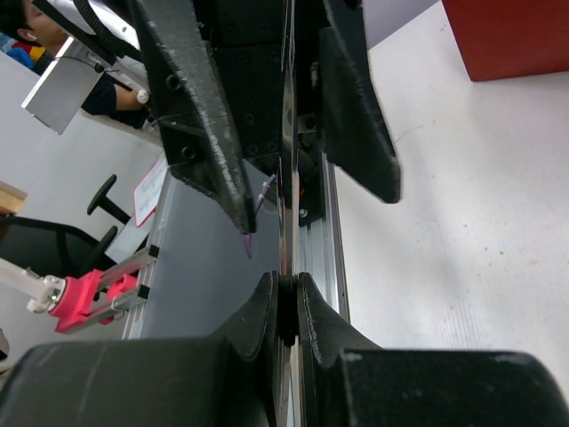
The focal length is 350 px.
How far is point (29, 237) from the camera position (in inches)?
69.64

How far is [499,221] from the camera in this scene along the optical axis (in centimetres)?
37.0

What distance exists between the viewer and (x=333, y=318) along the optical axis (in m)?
0.097

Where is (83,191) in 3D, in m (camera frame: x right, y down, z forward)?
(-1.475, -0.194, 2.452)

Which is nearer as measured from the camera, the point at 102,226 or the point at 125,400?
the point at 125,400

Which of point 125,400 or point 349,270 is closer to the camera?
point 125,400

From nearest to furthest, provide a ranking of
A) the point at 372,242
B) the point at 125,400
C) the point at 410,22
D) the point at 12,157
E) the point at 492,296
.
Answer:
the point at 125,400 < the point at 492,296 < the point at 372,242 < the point at 410,22 < the point at 12,157

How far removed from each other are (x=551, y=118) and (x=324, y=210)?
0.304m

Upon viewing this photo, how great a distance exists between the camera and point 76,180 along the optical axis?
8.013 ft

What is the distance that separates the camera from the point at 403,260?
42.5 cm

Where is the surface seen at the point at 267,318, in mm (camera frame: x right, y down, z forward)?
(-7, 27, 97)

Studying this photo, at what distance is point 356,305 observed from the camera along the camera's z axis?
43.9 cm

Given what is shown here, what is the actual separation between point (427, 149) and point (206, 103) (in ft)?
1.382

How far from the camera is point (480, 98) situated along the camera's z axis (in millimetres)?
454

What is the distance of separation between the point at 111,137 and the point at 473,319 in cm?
290.9

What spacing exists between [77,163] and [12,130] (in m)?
0.406

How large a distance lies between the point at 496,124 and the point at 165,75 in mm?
421

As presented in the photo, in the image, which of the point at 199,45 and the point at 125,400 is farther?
the point at 199,45

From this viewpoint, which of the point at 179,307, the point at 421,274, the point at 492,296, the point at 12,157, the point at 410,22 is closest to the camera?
the point at 492,296

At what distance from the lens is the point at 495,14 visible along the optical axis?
361mm

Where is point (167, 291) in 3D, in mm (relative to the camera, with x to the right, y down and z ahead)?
(-277, 161, 779)

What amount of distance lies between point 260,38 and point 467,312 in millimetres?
324

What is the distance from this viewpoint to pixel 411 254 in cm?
42.1
